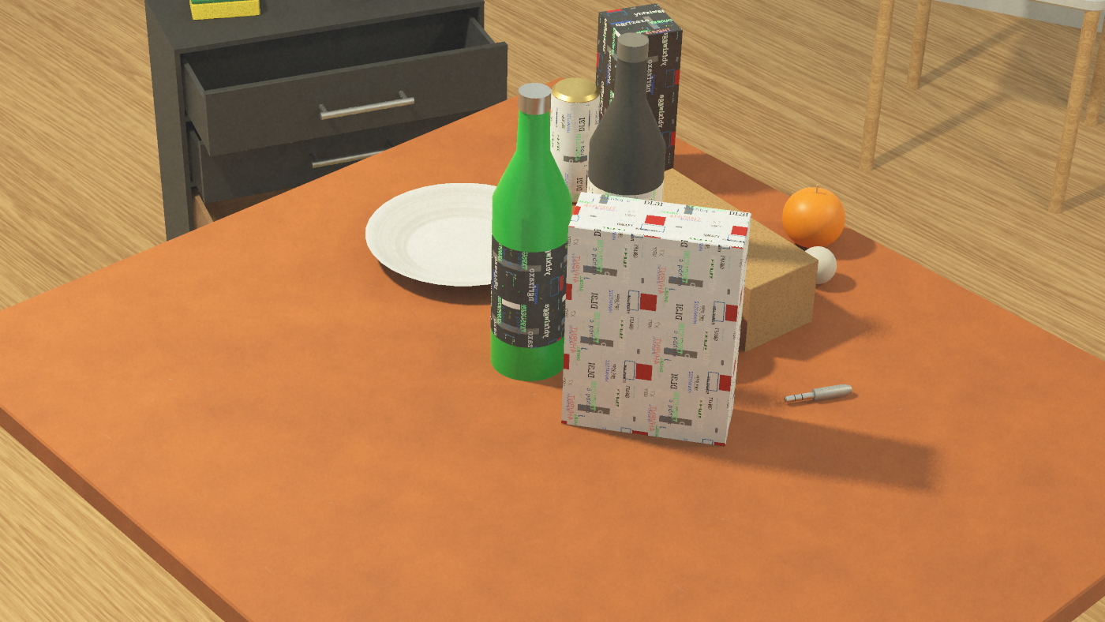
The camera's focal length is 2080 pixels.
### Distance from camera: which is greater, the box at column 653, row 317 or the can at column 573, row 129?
can

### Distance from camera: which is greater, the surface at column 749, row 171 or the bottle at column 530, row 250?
surface at column 749, row 171

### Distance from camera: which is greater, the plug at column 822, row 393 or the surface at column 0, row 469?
surface at column 0, row 469

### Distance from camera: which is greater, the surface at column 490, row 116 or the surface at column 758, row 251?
surface at column 490, row 116

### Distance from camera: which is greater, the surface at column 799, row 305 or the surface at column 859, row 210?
surface at column 859, row 210

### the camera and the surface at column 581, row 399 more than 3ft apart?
Yes

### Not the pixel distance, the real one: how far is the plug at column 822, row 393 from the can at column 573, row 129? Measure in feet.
1.4

